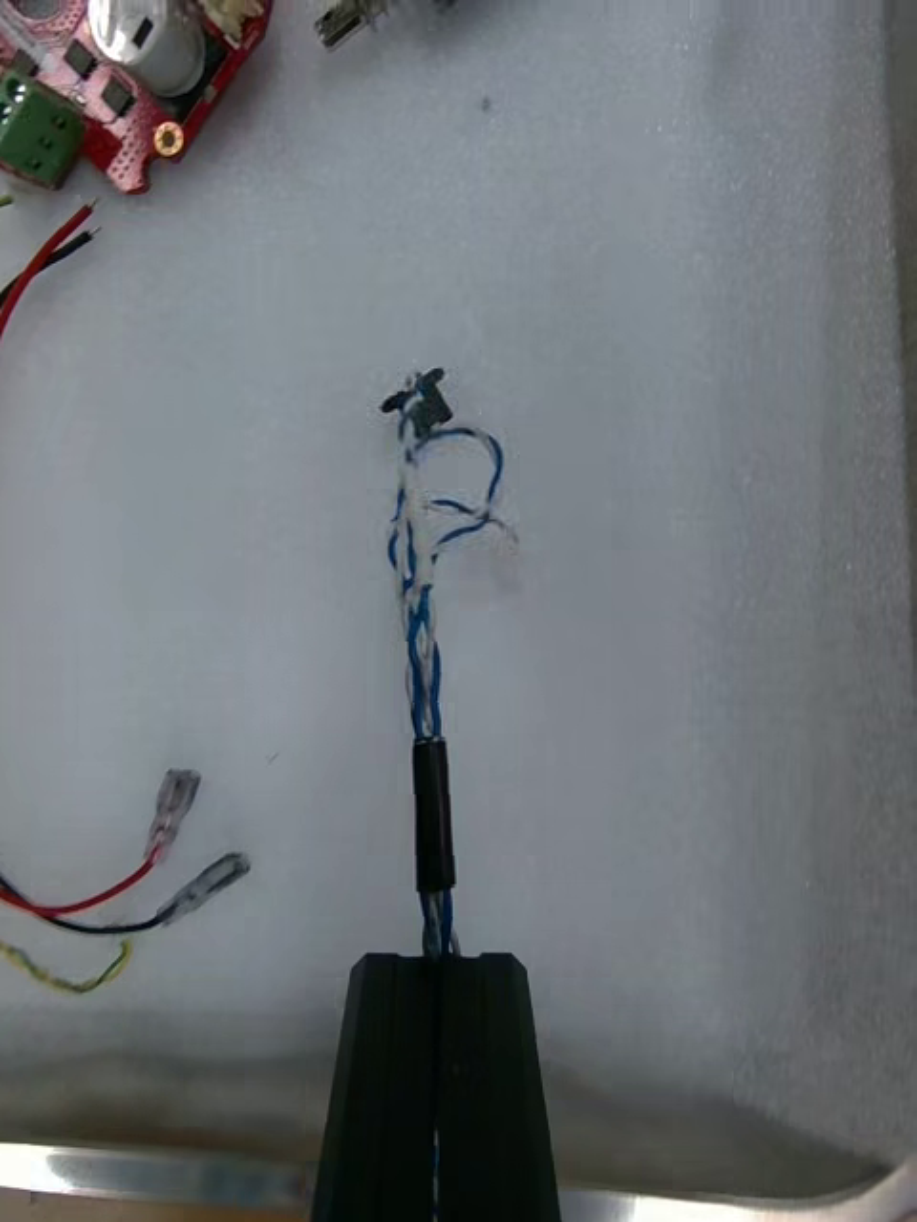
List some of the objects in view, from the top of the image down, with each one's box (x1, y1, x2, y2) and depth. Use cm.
- red circuit board: [0, 0, 271, 193]; 15.4 cm
- red wire: [0, 204, 94, 338]; 16.3 cm
- black wire: [0, 231, 94, 307]; 16.2 cm
- metal connector: [145, 769, 201, 861]; 17.0 cm
- metal connector: [159, 853, 250, 924]; 17.1 cm
- red wire: [0, 857, 157, 916]; 17.2 cm
- black wire: [0, 874, 172, 936]; 17.3 cm
- yellow green wire: [0, 939, 132, 995]; 17.6 cm

